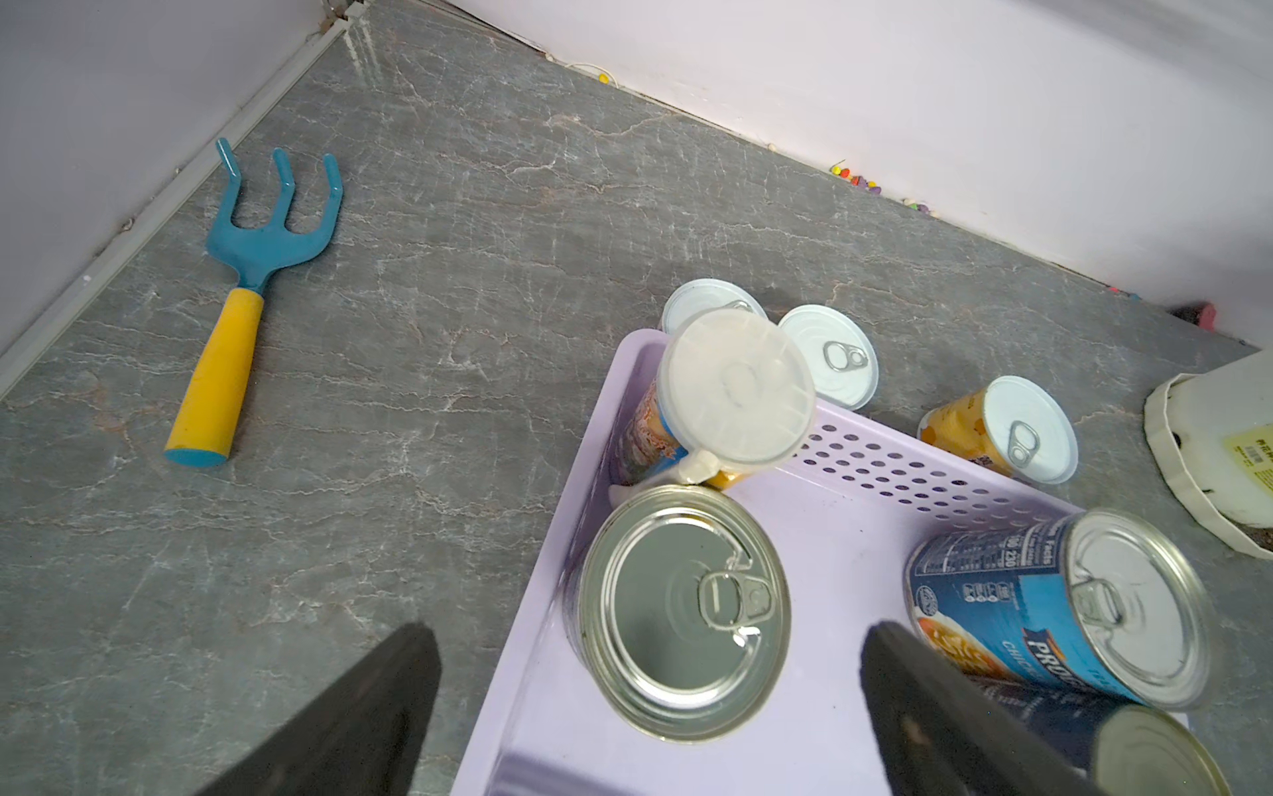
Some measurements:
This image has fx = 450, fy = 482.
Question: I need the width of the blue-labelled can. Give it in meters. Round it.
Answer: ~0.08 metres.

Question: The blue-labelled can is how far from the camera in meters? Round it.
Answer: ~0.16 metres.

